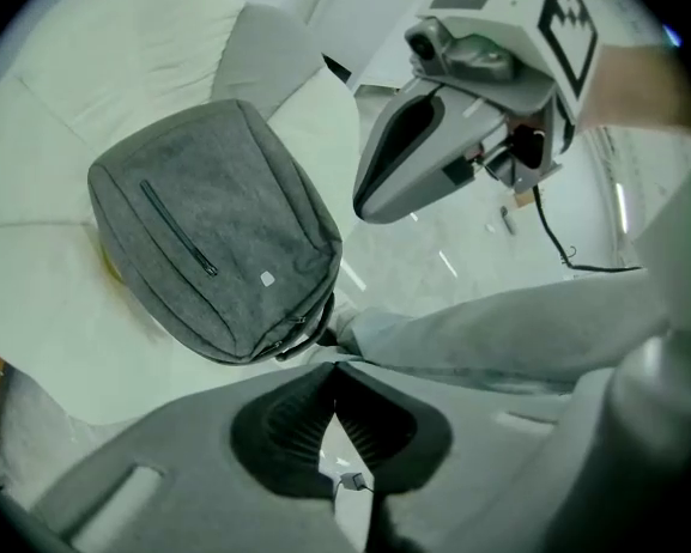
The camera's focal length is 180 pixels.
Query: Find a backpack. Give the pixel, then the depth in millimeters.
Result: 212,231, 197 millimeters
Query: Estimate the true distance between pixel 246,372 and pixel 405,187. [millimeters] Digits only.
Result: 382
